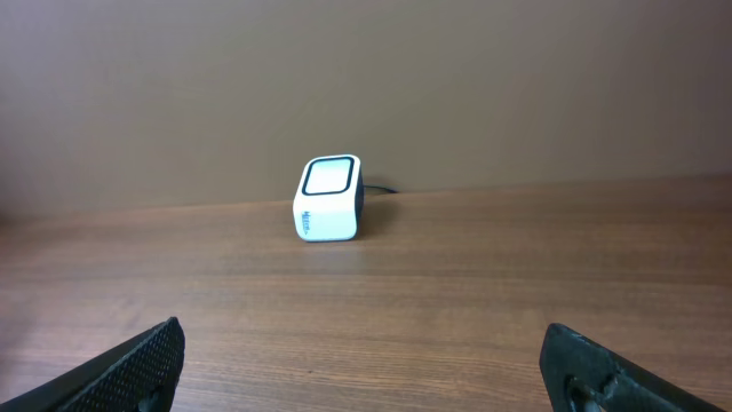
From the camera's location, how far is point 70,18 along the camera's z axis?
2.021ft

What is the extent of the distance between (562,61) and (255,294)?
1.688 ft

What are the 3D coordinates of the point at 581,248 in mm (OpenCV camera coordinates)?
(255, 51, 429)

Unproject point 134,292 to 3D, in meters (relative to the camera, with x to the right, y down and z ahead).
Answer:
(-0.304, 0.117, 0.490)

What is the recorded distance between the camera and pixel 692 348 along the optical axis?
291mm

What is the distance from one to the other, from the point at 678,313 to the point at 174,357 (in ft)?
1.329

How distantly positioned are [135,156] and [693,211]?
2.975 feet

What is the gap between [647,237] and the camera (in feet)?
1.412

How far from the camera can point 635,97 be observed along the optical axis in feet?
1.691

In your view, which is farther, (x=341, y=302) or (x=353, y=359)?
(x=341, y=302)

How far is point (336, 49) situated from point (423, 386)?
47.2 centimetres

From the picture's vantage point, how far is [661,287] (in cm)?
35.4

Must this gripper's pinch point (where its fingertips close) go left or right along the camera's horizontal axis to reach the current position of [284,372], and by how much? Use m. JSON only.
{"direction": "left", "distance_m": 0.070}

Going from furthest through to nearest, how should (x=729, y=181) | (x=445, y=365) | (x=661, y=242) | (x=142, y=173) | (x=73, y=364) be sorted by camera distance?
(x=142, y=173), (x=729, y=181), (x=661, y=242), (x=73, y=364), (x=445, y=365)

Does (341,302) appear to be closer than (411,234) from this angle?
Yes

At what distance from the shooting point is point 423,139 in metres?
0.600

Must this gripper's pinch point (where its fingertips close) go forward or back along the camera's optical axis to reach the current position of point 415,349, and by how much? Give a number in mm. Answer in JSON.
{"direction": "forward", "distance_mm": 238}

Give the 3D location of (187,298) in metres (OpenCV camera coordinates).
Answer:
(-0.218, 0.116, 0.460)

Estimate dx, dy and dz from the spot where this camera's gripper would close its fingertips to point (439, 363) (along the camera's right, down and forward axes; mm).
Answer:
(66, 101, 221)

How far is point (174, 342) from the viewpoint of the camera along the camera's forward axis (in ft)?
0.299

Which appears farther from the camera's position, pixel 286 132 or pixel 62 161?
pixel 62 161

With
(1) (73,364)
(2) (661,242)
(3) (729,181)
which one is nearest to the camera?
(1) (73,364)

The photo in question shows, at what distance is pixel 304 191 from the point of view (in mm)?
544

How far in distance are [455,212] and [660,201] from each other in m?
0.270

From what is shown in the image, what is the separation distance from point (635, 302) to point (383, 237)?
291 mm

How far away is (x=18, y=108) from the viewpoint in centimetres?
71.8

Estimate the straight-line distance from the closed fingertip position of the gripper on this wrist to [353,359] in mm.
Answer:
260
